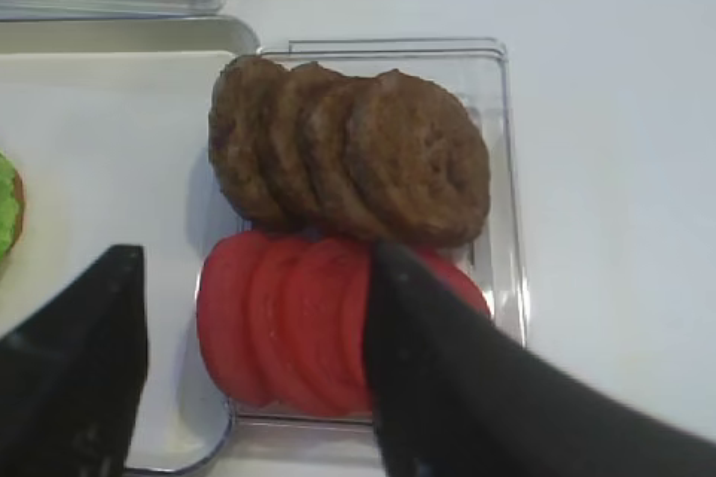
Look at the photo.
Left or right: where is the red slices near 298,322 relative to the jaws?
right
Could you estimate how far the red slices near 298,322 is from the camera? [inches] Digits only.
12.9
